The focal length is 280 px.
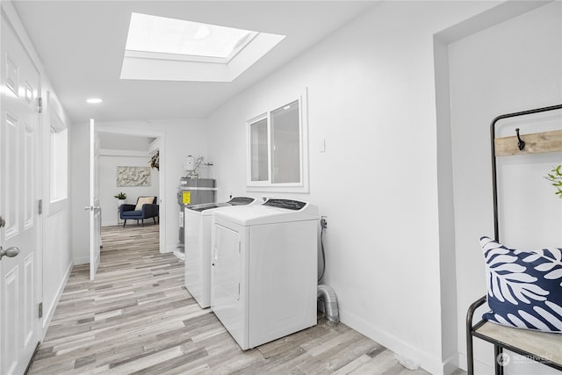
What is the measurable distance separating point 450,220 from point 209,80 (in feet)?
8.90

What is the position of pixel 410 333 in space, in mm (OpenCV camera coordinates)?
(818, 920, 1798)

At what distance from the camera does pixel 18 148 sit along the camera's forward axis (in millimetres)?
1582

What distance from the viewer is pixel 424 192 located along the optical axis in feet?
5.59

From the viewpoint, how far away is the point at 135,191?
8781 mm

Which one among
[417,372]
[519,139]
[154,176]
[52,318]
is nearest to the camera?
[519,139]

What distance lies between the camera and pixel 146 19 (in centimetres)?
242

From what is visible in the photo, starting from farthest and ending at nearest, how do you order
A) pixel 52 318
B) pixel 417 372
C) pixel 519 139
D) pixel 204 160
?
pixel 204 160
pixel 52 318
pixel 417 372
pixel 519 139

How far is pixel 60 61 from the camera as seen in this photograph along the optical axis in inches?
89.1

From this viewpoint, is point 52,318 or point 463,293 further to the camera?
point 52,318

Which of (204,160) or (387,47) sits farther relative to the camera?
(204,160)

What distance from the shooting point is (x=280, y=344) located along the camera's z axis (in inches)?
79.1

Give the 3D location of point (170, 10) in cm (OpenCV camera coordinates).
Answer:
(-70, -113, 181)

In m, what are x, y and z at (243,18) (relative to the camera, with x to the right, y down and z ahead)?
(-0.26, -1.16, 1.96)

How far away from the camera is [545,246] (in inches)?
54.3

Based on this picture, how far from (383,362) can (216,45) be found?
314 centimetres

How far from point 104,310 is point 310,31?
9.87ft

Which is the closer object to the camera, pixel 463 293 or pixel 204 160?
pixel 463 293

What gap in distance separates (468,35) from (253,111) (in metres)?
2.27

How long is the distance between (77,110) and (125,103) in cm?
65

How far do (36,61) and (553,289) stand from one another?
3223 mm

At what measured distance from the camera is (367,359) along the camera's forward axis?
182 cm

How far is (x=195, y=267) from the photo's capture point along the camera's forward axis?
9.20ft
